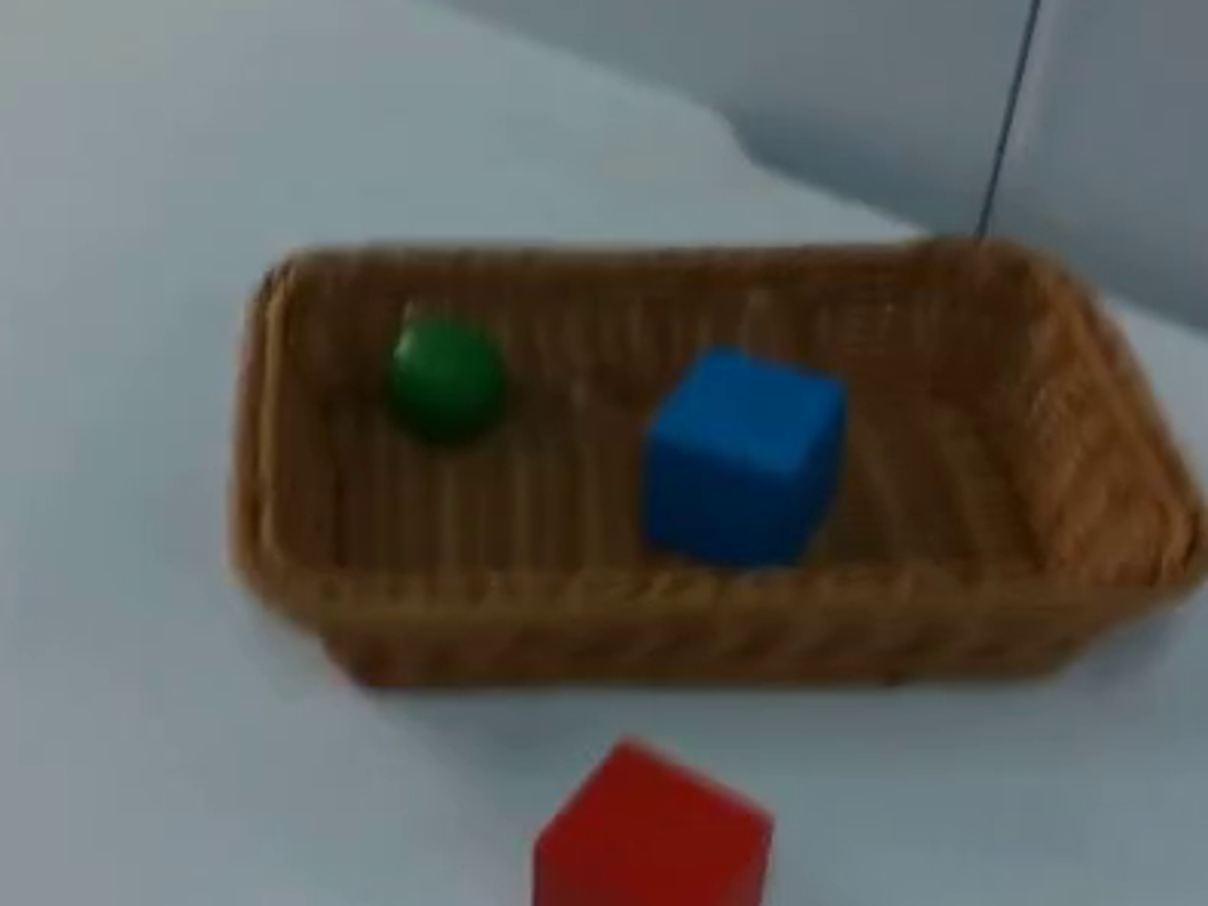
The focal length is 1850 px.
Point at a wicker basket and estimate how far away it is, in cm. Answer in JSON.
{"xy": [1023, 507], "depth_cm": 64.4}
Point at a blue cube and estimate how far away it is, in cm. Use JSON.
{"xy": [745, 443], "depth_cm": 58.3}
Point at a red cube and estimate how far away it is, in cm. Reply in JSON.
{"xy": [648, 870], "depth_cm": 49.7}
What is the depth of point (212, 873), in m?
0.557
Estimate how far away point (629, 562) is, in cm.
62.5
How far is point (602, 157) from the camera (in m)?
0.834
